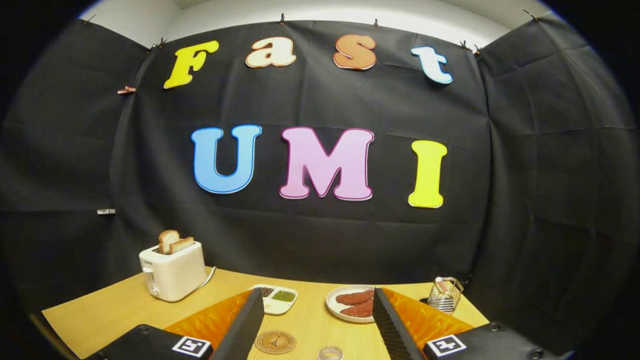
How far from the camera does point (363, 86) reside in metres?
0.861

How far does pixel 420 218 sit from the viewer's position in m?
0.803

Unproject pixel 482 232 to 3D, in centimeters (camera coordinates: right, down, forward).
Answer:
(71.5, 24.7, 78.5)

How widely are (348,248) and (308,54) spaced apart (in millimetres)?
969

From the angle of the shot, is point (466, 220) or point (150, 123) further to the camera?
point (150, 123)

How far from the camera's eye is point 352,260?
80.3 centimetres

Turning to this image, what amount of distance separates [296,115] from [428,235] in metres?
0.753

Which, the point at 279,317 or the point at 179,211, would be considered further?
the point at 179,211

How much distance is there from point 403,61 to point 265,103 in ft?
2.188

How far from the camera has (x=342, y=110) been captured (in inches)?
33.65

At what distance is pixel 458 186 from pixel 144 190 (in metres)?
1.436

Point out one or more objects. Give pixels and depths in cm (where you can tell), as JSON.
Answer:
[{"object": "coaster", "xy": [275, 341], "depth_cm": 34.1}, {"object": "plate", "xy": [334, 305], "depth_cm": 50.8}, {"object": "toaster", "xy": [173, 271], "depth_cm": 47.5}, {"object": "counter", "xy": [96, 325]}]

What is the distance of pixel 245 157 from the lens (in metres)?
0.854

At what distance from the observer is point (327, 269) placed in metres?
0.805

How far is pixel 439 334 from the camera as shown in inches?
2.56

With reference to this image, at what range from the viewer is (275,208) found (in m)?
0.833

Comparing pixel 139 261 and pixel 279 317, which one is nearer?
pixel 279 317

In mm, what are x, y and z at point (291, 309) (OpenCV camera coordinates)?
(-75, 374, 484)
